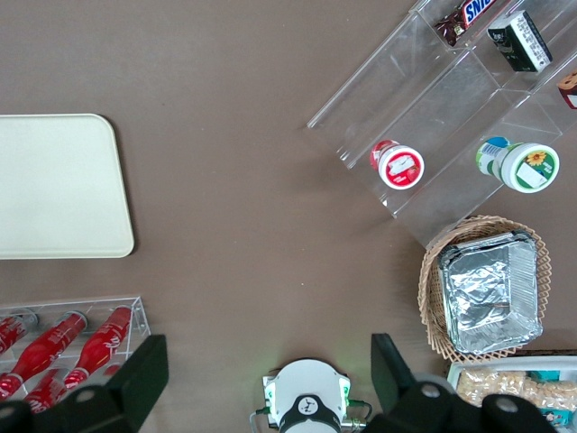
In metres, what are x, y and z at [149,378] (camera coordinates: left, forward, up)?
(0.050, 0.125, -0.057)

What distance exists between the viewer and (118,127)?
1.933 ft

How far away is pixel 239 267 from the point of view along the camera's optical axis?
0.67 m

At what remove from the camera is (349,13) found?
21.25 inches

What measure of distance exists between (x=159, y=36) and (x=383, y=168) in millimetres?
396

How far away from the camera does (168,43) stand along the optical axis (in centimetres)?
55.0

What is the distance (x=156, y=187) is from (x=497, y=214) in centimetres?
61.2

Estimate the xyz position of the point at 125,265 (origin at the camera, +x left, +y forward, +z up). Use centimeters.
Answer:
(31.5, 67.2, -9.7)

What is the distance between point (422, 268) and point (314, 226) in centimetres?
19.7

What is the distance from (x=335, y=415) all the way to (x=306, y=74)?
24.98 inches

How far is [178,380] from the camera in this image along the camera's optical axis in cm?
77.4

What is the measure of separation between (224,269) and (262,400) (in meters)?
0.33

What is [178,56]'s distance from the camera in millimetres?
556

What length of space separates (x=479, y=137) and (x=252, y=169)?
0.38 metres

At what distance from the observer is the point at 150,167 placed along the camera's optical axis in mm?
610

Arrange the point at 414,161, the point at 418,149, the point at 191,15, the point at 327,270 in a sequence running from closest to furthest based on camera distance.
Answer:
the point at 414,161, the point at 191,15, the point at 418,149, the point at 327,270

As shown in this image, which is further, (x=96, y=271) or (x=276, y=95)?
(x=96, y=271)

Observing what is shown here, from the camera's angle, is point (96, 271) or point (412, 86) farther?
point (96, 271)

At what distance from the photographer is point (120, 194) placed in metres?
0.62

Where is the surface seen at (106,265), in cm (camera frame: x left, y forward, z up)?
(35.0, 67.2, -9.7)

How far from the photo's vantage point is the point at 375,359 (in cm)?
13.2

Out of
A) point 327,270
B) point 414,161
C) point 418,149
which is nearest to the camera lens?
point 414,161
